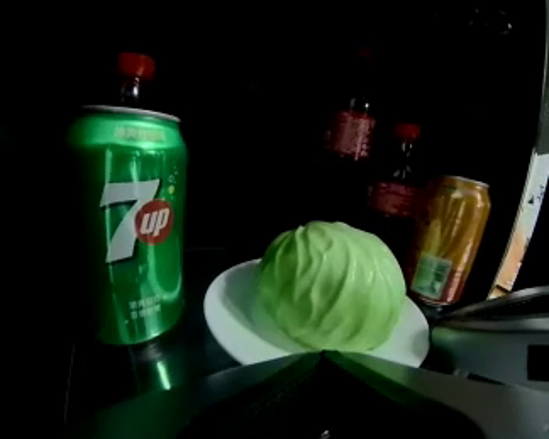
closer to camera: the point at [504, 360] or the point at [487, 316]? the point at [504, 360]
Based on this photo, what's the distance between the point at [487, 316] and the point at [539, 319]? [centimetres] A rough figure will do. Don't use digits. three centimetres
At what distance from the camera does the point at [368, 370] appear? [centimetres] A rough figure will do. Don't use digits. eight centimetres
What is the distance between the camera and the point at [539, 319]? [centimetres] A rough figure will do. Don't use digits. eight centimetres
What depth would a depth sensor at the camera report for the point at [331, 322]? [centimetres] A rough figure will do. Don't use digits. thirteen centimetres
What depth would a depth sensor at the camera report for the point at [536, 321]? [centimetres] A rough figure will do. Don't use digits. eight centimetres
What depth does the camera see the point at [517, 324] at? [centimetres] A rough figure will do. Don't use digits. nine centimetres
